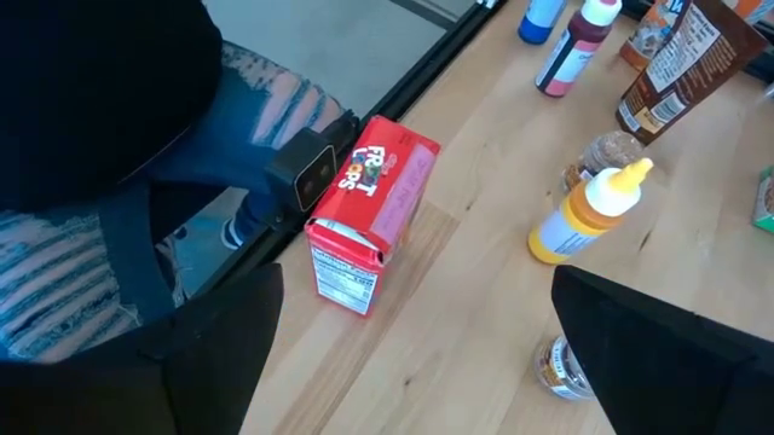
What about the box at pixel (764, 204), within 10 in of the jaw tips? Yes or no? Answer: No.
How far in the gripper's pointing direction does the orange-and-white bottle at pixel (595, 206) lie beyond the fingertips? Answer: 5.2 in.
Which way must you shift to be aligned with the orange-and-white bottle at pixel (595, 206): left or right? Answer: Right.
